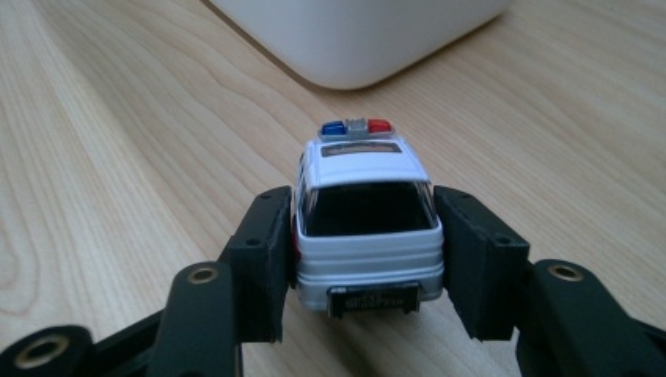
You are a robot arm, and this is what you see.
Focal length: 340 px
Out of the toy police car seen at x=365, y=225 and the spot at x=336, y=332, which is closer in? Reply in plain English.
The toy police car seen at x=365, y=225, by the look of it.

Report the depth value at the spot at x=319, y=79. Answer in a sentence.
I'd estimate 16.3 cm.

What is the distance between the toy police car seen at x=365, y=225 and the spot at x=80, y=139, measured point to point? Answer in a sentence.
The distance is about 14.9 cm.

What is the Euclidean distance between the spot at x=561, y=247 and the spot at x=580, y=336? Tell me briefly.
Close to 9.5 cm.

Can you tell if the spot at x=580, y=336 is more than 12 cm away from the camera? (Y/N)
N.

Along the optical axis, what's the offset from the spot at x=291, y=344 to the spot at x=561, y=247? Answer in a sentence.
The spot at x=561, y=247 is farther by 2.0 cm.

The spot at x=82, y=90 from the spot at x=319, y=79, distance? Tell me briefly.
Just about 12.3 cm.

